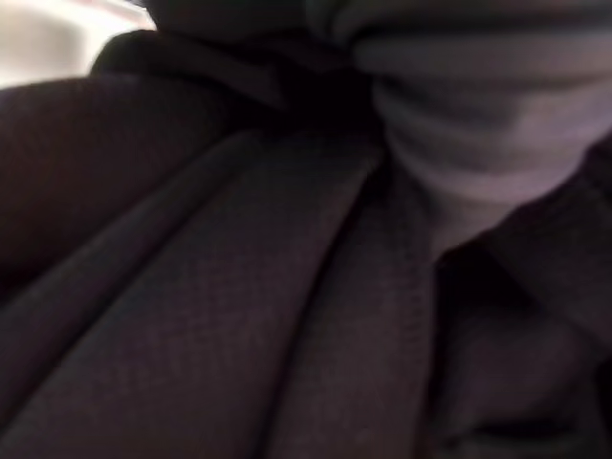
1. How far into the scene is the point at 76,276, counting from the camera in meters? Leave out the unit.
0.077
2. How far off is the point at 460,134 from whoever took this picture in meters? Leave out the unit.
0.076
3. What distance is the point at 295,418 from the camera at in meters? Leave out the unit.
0.076
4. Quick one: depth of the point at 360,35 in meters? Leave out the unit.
0.075
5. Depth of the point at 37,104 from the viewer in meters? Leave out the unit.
0.081
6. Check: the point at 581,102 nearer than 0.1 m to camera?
Yes
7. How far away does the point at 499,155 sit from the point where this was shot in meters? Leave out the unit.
0.075
